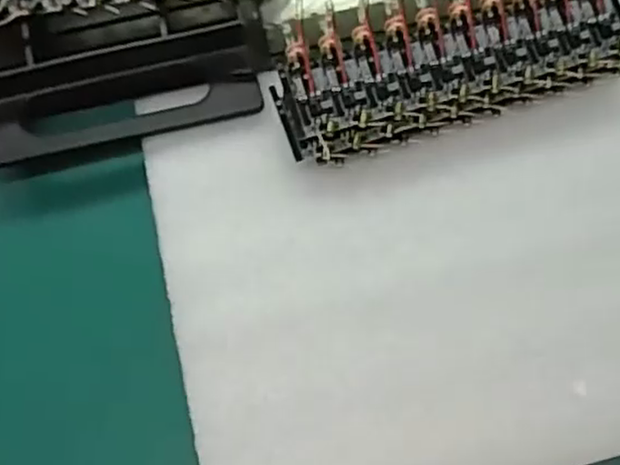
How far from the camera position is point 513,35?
1.073 ft

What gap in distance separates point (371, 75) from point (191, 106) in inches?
3.53

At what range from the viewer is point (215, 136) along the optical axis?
337 mm

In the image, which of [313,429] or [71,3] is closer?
[313,429]

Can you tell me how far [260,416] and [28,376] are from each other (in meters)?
0.149

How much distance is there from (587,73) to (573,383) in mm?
148

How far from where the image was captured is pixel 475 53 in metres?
0.325

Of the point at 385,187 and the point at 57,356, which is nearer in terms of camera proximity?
the point at 385,187

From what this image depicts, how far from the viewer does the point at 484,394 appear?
273mm

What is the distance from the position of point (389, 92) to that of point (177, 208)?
11.0cm

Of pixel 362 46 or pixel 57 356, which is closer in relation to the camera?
pixel 362 46

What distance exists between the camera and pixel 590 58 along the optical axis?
322mm

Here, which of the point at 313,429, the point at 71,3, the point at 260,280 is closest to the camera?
the point at 313,429

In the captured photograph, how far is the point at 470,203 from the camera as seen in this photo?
31.1 centimetres

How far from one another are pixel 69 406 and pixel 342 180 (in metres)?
0.191

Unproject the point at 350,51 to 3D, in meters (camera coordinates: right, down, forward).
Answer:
(0.020, -0.082, 0.327)

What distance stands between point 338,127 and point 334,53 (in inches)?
1.46

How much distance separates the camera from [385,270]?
30.0 centimetres

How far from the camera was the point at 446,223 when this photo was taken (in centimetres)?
30.7

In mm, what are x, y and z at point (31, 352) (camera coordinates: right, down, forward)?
(-142, 63, 354)

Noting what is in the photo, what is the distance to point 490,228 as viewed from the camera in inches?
11.97

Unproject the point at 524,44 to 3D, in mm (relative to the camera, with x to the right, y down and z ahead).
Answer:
(101, -87, 325)

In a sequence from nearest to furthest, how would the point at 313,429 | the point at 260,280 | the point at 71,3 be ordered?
the point at 313,429 < the point at 260,280 < the point at 71,3
